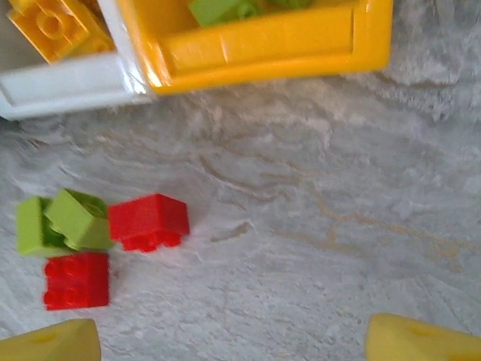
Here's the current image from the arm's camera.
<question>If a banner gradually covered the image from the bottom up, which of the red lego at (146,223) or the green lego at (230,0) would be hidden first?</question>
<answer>the red lego</answer>
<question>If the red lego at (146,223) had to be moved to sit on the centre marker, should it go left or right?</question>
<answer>right</answer>
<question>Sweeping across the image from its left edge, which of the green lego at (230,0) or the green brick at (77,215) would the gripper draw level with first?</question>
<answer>the green brick</answer>
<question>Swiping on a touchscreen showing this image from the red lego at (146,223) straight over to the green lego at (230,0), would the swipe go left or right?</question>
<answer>right</answer>
